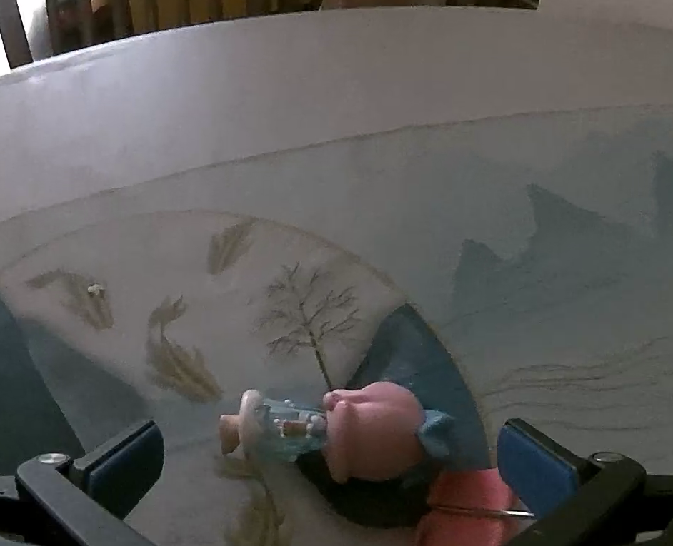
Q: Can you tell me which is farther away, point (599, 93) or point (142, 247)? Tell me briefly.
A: Point (599, 93) is deeper.
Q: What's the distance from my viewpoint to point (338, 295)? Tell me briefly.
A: Looks like 22.5 cm.
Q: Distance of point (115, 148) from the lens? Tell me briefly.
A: 28.1 cm, roughly.
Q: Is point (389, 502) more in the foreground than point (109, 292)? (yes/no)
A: yes
